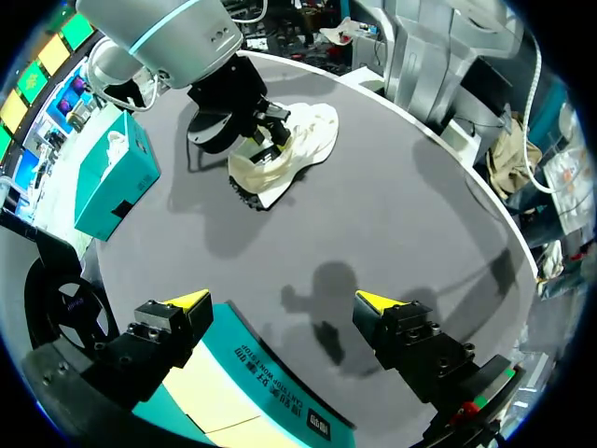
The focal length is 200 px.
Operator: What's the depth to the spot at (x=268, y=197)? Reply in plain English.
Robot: About 36.4 centimetres from the camera.
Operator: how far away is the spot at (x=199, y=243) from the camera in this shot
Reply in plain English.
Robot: The spot at (x=199, y=243) sits about 37.3 centimetres away.
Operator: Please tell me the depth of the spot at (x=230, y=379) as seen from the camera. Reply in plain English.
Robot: It's 16.1 centimetres away.
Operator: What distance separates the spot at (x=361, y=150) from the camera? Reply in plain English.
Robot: It's 39.9 centimetres away.
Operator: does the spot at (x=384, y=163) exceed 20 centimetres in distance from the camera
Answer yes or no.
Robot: yes
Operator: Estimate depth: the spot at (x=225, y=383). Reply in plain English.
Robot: Close to 16.0 centimetres.
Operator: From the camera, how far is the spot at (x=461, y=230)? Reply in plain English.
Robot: It's 30.9 centimetres away.
